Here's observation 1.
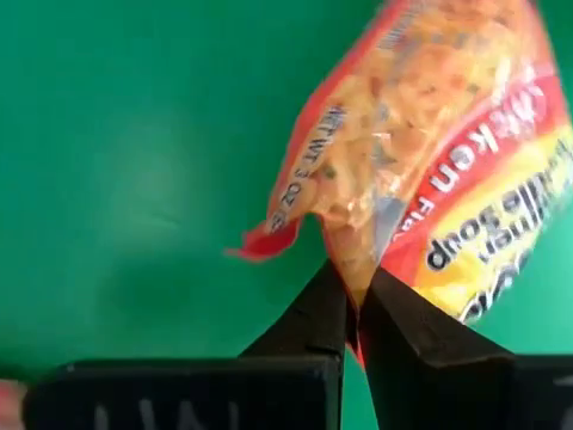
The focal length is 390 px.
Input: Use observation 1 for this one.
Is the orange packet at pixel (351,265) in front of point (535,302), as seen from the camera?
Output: Yes
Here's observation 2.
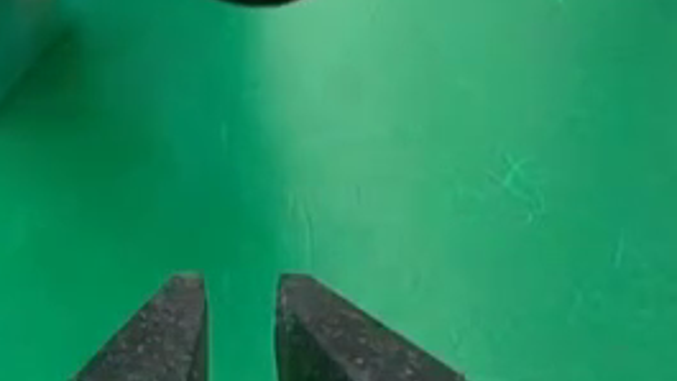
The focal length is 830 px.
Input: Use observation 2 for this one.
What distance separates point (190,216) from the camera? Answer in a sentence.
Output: Relative to the camera, point (190,216) sits at a depth of 14.8 inches.
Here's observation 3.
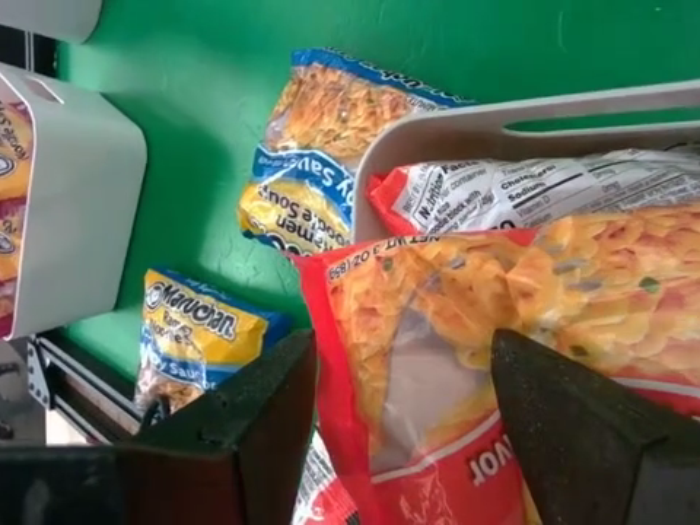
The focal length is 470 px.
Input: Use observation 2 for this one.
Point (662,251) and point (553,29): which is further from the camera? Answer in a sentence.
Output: In terms of distance to the camera, between point (662,251) and point (553,29) the larger belongs to point (553,29).
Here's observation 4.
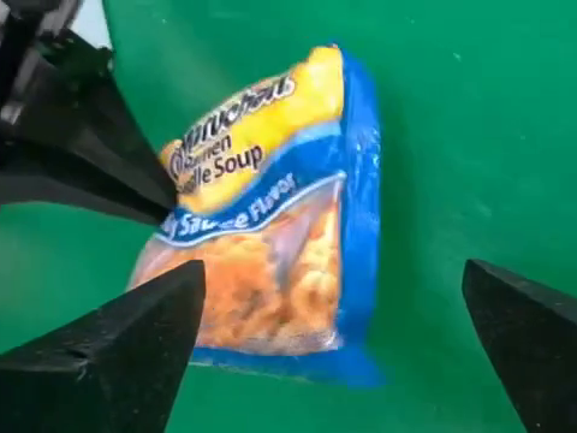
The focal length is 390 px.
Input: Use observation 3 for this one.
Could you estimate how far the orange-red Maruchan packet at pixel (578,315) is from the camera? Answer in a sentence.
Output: Measured from the camera, the orange-red Maruchan packet at pixel (578,315) is 3.9 inches away.
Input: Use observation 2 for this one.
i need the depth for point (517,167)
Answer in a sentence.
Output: The photo places point (517,167) at a depth of 15.2 inches.
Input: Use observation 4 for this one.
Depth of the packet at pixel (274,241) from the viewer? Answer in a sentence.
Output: The packet at pixel (274,241) sits 5.3 inches from the camera.
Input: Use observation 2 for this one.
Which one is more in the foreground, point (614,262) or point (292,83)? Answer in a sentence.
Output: Depth-wise, of point (614,262) and point (292,83), the nearer is point (614,262).
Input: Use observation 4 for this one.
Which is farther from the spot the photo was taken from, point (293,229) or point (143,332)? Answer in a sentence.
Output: Comparing point (293,229) with point (143,332), the object at greater depth is point (293,229).
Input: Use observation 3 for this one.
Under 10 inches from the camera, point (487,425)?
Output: Yes
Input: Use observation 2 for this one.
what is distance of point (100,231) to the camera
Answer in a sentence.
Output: The camera sees point (100,231) at a depth of 14.6 inches.
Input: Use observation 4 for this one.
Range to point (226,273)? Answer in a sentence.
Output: Point (226,273) has a depth from the camera of 5.5 inches.
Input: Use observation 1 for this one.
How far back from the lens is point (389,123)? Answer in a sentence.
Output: The photo places point (389,123) at a depth of 3.5 inches.
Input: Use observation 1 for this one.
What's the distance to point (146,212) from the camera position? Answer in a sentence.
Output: As far as I can tell, point (146,212) is 5.8 inches from the camera.
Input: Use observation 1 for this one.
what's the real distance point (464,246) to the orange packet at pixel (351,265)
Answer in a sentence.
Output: The distance separating point (464,246) and the orange packet at pixel (351,265) is roughly 1.6 inches.
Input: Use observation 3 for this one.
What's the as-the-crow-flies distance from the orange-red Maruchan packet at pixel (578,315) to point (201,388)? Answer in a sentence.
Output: The 3D distance between the orange-red Maruchan packet at pixel (578,315) and point (201,388) comes to 10.4 inches.
